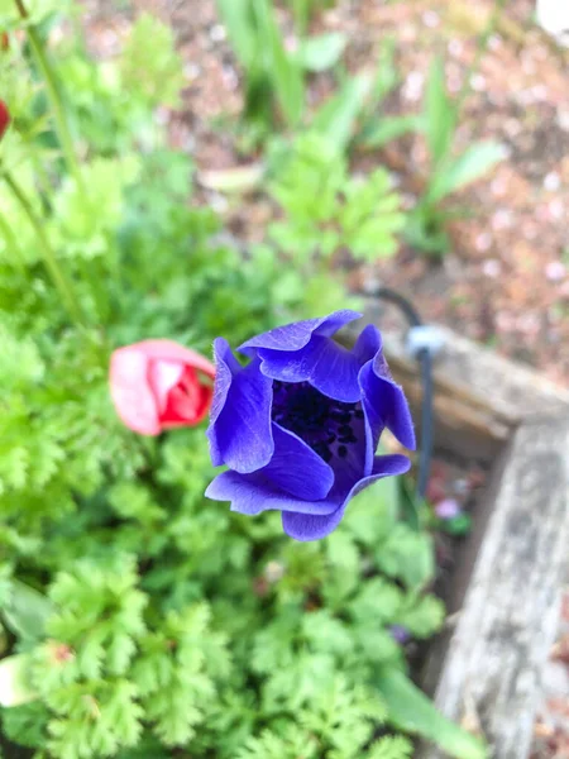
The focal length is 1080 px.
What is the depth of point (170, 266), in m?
0.44
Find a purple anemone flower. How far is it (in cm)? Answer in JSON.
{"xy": [305, 424], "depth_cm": 33.0}
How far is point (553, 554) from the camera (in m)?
0.43
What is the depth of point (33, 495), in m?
0.38
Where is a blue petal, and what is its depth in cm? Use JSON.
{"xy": [261, 495], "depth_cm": 30.2}
